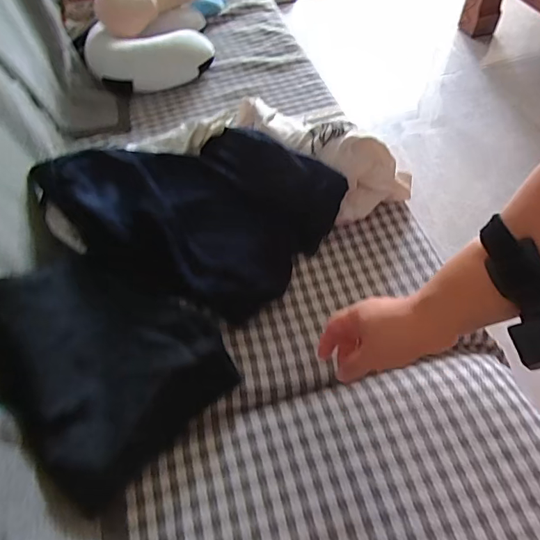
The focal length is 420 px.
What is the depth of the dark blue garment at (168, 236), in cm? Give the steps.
Endpoints: (32, 168), (287, 288)
Physical size ~ 41.1 cm
Apparent size = sqrt((287 - 32)**2 + (288 - 168)**2) = 282 px
Depth = focal length * physical size / apparent size = 420 * 41.1 / 282 = 61.2 cm
